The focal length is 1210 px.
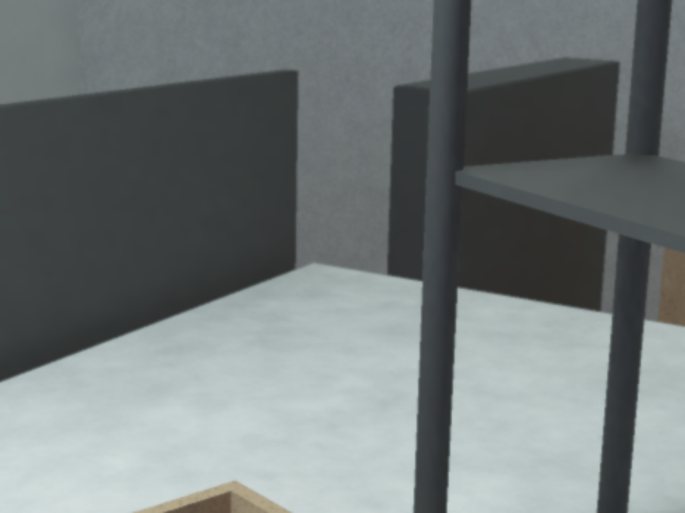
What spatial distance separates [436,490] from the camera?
2.502 ft

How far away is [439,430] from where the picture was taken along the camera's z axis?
75.3 centimetres

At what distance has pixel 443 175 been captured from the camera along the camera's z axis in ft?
2.341

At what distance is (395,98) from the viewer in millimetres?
1863

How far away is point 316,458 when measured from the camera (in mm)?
987

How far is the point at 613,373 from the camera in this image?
83.0cm

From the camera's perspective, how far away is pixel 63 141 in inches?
47.93
